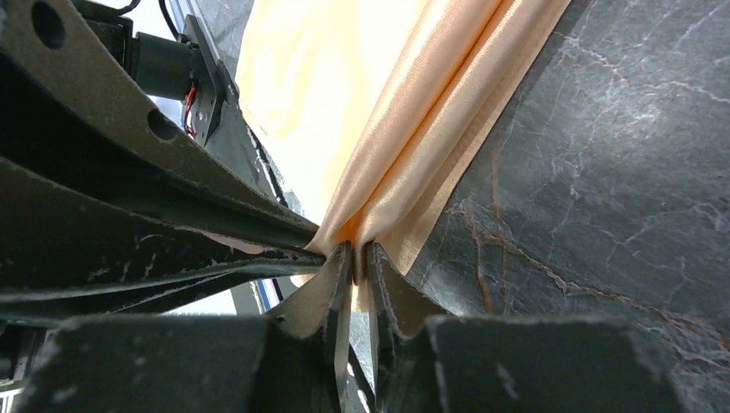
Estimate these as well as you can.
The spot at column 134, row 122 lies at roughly 3.4 in from the camera.
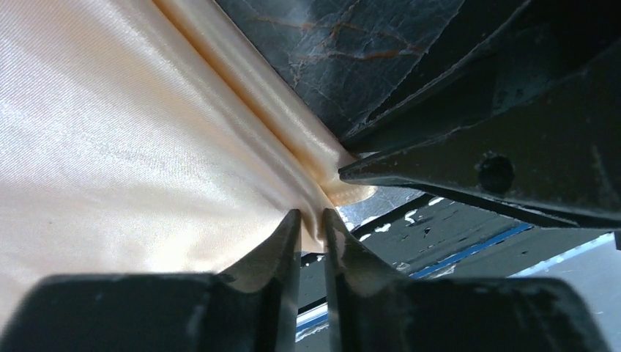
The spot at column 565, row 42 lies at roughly 2.3 in from the camera.
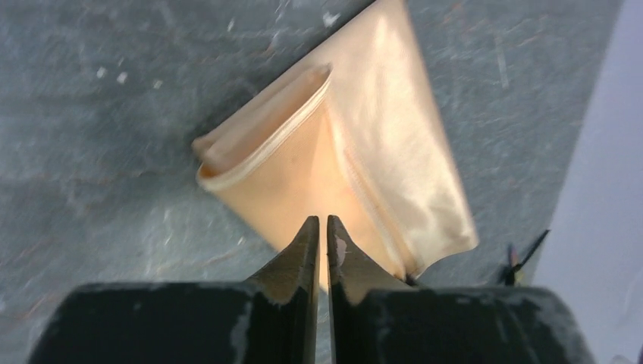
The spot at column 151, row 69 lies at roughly 5.7 in from the camera.
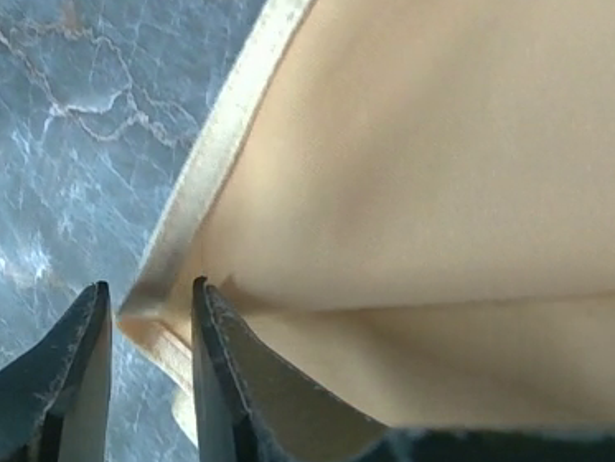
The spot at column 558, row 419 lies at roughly 4.9 in from the camera.
